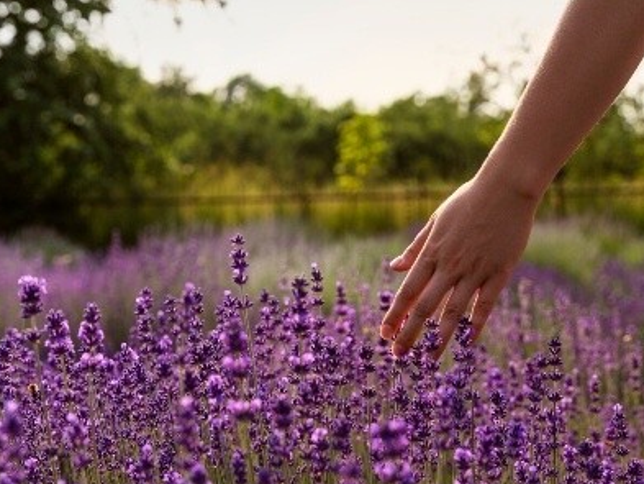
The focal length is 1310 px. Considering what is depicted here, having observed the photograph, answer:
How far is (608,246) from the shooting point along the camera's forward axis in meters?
12.8

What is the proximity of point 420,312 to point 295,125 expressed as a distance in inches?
1638

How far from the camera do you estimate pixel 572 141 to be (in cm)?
189

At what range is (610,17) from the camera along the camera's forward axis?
1826mm

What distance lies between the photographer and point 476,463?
2624 mm

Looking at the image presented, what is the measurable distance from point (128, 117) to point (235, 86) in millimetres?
30228

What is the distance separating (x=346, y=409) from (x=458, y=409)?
22.6 inches

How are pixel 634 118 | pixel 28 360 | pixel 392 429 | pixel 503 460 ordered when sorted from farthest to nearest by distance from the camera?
pixel 634 118 → pixel 28 360 → pixel 503 460 → pixel 392 429

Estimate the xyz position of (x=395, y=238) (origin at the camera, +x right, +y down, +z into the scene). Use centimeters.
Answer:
(66, -3, 1176)

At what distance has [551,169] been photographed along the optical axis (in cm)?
189

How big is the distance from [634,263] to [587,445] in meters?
8.84

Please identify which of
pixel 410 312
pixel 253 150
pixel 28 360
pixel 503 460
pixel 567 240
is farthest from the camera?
pixel 253 150

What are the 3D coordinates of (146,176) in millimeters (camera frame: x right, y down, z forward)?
(-2531, -947, 18986)

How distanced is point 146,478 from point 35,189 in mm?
15182

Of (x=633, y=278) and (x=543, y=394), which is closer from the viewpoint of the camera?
(x=543, y=394)

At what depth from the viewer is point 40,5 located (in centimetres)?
1656

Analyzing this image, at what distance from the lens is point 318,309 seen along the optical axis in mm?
5134

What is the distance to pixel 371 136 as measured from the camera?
38.7m

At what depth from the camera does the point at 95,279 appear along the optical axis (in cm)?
785

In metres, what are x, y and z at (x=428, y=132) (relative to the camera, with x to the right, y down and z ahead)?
(3.18, -3.28, 39.06)

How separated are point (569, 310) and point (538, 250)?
3.72 m

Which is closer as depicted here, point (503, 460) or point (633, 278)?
point (503, 460)

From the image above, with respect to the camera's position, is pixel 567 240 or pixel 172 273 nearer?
pixel 172 273
